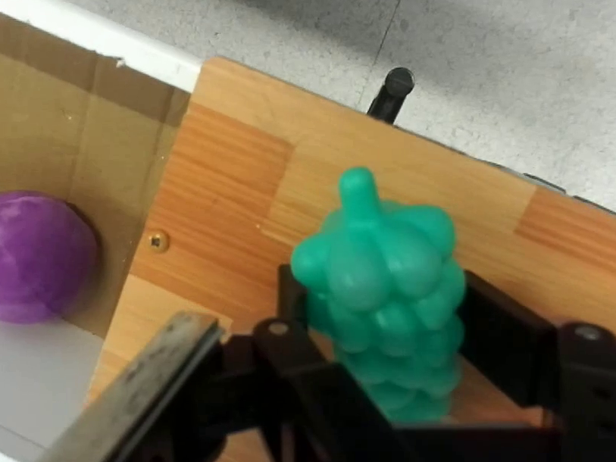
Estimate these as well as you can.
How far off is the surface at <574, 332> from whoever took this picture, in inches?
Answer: 5 in
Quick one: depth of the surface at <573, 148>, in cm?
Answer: 73 cm
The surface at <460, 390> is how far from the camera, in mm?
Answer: 183 mm
